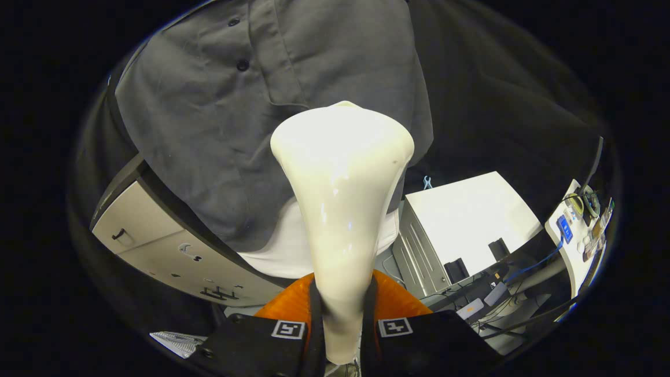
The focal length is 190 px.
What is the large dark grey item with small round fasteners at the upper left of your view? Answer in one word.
Shirt
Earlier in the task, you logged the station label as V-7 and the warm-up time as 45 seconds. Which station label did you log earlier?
Station label V-7
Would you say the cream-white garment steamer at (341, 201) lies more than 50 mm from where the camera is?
yes
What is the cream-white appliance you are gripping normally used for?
It looks like a garment steamer, which is used to remove wrinkles from fabric.
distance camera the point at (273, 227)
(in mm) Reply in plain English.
Roughly 300 mm from the viewpoint.
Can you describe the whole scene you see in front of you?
My orange fingers are holding a glossy cream-white object that looks like a garment steamer, in front of a dark grey buttoned shirt. Around it are white furniture surfaces, some grey and black items, and cables on the right. The edges of the view are dark.
